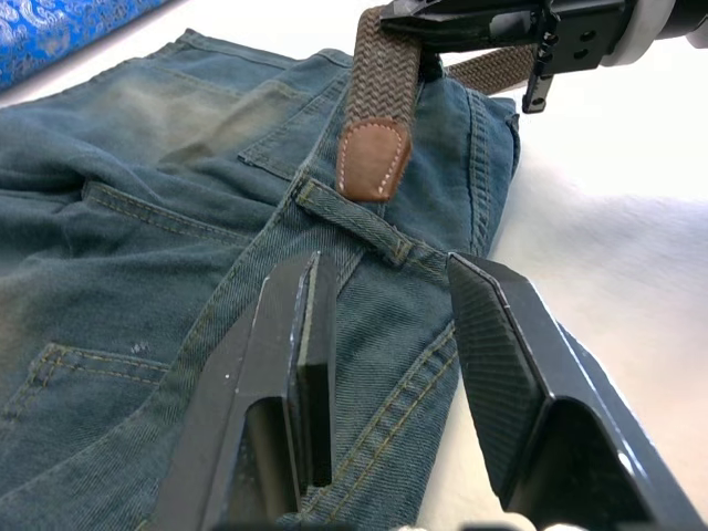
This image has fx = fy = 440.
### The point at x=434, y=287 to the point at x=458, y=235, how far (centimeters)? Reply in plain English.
The point at x=434, y=287 and the point at x=458, y=235 are 4.0 cm apart.

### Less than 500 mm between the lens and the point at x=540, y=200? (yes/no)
yes

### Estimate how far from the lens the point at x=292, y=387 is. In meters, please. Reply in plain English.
The point at x=292, y=387 is at a depth of 0.061 m.

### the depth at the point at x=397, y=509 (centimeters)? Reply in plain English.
The distance between the lens and the point at x=397, y=509 is 14.8 cm.

